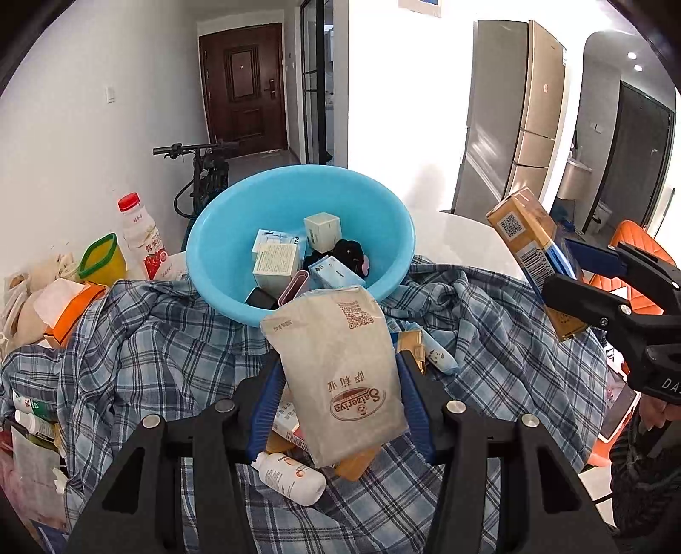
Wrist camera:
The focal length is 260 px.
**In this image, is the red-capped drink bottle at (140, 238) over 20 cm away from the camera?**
yes

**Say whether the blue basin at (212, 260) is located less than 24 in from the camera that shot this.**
yes

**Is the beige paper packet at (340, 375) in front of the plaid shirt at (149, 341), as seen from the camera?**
yes

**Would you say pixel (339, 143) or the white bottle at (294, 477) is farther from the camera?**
Pixel (339, 143), it's more distant.

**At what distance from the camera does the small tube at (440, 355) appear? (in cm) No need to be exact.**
Roughly 28 cm from the viewpoint.

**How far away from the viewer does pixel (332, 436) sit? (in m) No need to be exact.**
I'd estimate 0.09 m.

